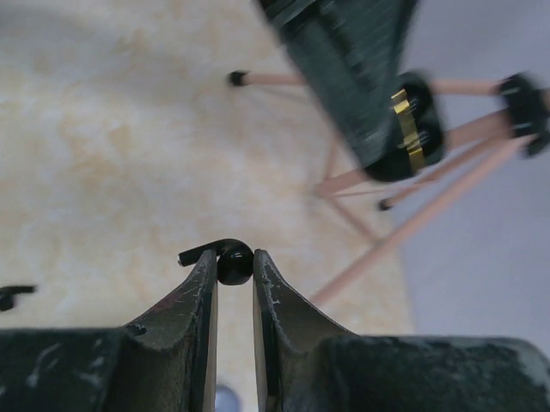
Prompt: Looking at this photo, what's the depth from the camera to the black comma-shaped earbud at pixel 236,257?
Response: 6 inches

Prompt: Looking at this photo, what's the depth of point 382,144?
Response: 7 inches

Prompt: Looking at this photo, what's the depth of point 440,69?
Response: 24 inches

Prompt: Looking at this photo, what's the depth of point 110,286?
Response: 13 inches

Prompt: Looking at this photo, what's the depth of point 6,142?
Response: 12 inches

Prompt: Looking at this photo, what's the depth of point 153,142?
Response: 15 inches

